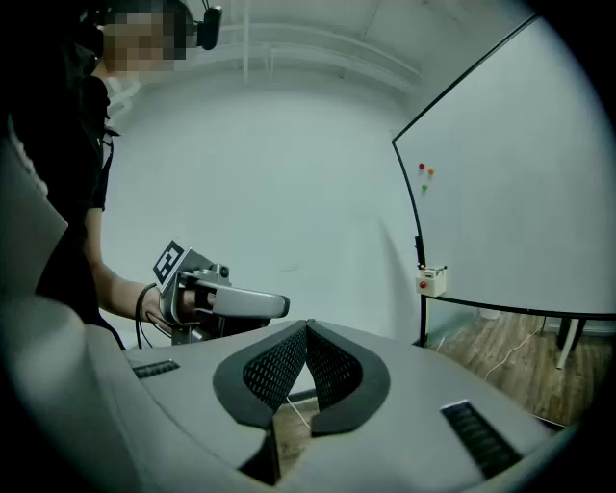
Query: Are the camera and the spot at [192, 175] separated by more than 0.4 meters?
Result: yes
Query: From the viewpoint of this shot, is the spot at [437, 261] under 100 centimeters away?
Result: yes
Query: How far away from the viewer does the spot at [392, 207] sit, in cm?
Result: The camera is 117 centimeters from the spot at [392, 207].
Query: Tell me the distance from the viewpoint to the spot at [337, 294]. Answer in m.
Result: 0.98 meters or so.
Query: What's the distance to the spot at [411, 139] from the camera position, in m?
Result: About 0.56 meters from the camera.
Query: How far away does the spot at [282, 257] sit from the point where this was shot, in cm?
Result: About 92 centimeters.
